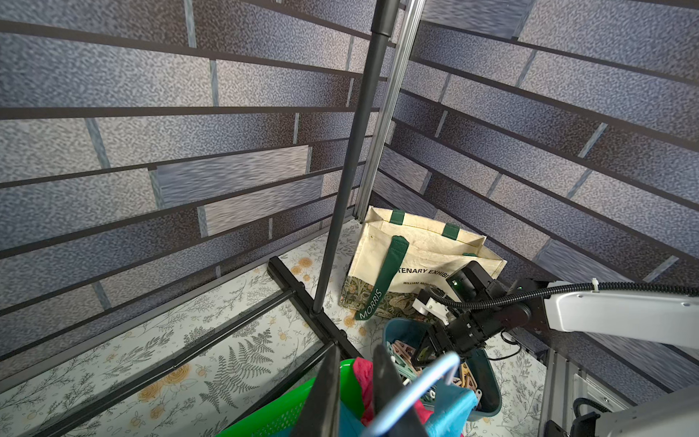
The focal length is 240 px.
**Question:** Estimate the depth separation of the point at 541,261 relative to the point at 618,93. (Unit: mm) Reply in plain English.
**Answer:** Roughly 169 mm.

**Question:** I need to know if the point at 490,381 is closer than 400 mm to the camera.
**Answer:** No

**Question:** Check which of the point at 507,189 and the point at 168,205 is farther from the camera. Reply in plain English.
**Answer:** The point at 507,189 is more distant.

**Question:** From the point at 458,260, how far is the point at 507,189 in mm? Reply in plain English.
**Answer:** About 267 mm, straight-line.

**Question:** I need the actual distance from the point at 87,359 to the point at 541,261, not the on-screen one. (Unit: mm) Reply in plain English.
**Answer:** Approximately 998 mm.

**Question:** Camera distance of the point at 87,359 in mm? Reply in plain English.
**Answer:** Roughly 432 mm from the viewpoint.

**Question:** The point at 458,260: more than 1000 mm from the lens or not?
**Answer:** No

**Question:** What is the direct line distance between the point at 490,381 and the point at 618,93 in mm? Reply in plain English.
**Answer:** About 601 mm, straight-line.

